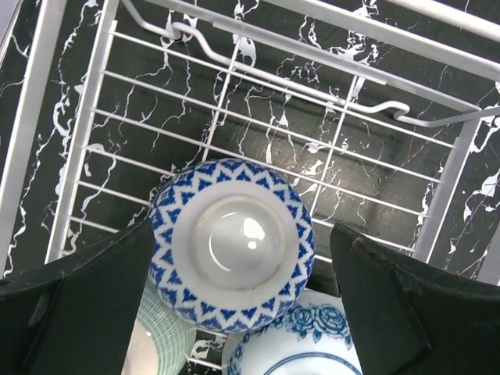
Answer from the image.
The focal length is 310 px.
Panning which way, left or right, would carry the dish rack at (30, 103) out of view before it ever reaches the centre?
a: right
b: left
a
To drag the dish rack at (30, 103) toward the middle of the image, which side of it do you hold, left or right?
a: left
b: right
b
